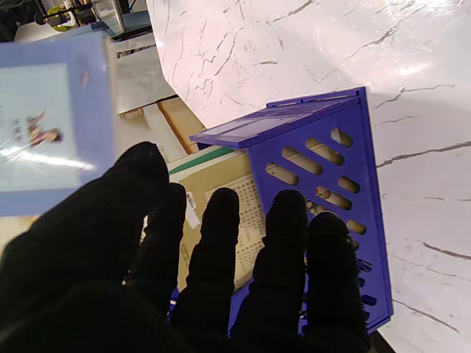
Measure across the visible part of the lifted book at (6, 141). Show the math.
Real size ~ 14.5 cm
Endpoints: (1, 44), (10, 215)
Size in the image = sqrt((10 - 1)**2 + (215 - 44)**2) = 171 px
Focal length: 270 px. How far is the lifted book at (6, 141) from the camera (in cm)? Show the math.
Distance = focal length * real size / size in the image = 270 * 14.5 / 171 = 22.9 cm
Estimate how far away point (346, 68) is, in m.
0.244
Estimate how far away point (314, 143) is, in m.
0.238
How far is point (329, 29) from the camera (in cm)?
24.4
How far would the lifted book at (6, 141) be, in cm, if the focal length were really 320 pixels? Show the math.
Distance = focal length * real size / size in the image = 320 * 14.5 / 171 = 27.1 cm
